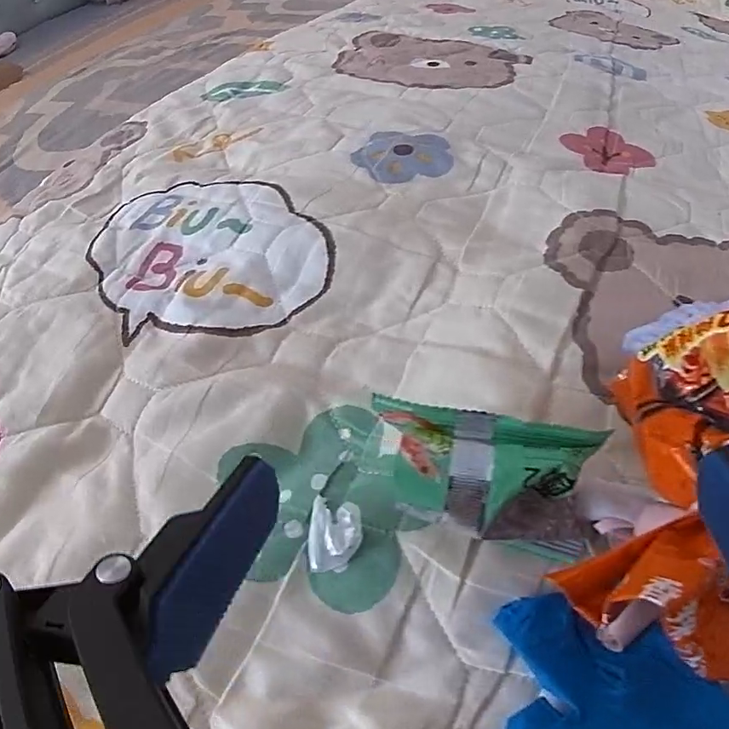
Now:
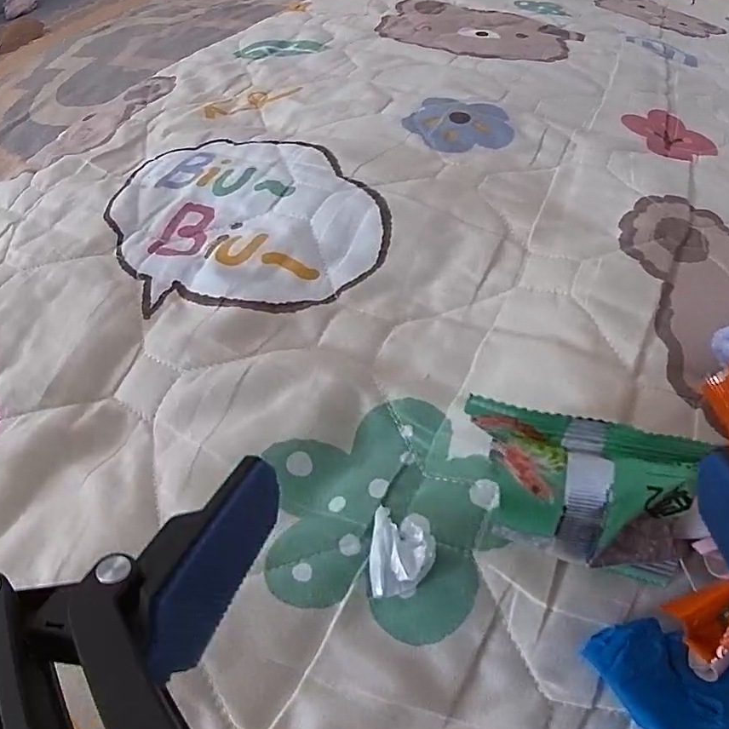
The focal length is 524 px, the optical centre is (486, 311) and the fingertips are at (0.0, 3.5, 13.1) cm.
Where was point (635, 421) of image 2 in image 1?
[547, 417]
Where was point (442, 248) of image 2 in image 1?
[381, 272]
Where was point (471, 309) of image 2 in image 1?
[405, 326]
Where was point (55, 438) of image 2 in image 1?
[49, 451]
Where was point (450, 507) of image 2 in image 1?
[379, 496]
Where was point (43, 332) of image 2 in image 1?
[36, 361]
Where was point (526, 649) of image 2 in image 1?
[444, 618]
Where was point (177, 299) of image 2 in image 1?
[151, 328]
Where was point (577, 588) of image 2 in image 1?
[489, 564]
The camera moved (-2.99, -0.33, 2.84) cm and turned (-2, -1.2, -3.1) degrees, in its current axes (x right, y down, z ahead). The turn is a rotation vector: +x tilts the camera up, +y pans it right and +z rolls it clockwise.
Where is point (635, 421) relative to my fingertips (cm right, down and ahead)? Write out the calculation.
Same point in image 1: (547, 417)
Lens distortion: small
With the camera's turn undone = (547, 417) rotated by (2, 1.2, 3.1) degrees = (552, 402)
Shift in x = 552 - 635 = -83 px
Pixels from centre = 552 - 486 = 66 px
Depth = (focal length * move right - pixels from centre * move ahead) / shift = (524 * (-2.99) - 66 * 2.84) / (-83) = (-1566.76 - 187.44) / (-83) = -1754.2 / (-83) = 21.1 cm
Right of the camera ≈ 6.3 cm
Down from the camera ≈ 4.7 cm
Offset = (right, down, depth) - fingertips = (6.3, 4.7, 21.1) - (0.0, 3.5, 13.1) = (6.3, 1.2, 8.0) cm
Between the fingers? no
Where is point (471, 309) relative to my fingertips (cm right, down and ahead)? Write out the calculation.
Same point in image 1: (405, 326)
Lens distortion: small
With the camera's turn undone = (405, 326) rotated by (2, 1.2, 3.1) degrees = (416, 304)
Shift in x = 416 - 471 = -55 px
Pixels from centre = 416 - 486 = -70 px
Depth = (focal length * move right - pixels from centre * move ahead) / shift = (524 * (-2.99) - (-70) * 2.84) / (-55) = (-1566.76 - (-198.8)) / (-55) = -1367.96 / (-55) = 24.9 cm
Right of the camera = (x - centre x) * depth / focal length = (471 - 486) * 24.9 / 524 = -0.7 cm
Down from the camera = (y - centre y) * depth / focal length = (309 - 311) * 24.9 / 524 = -0.1 cm
Offset = (right, down, depth) - fingertips = (-0.7, -0.1, 24.9) - (0.0, 3.5, 13.1) = (-0.7, -3.6, 11.8) cm
Between the fingers? no
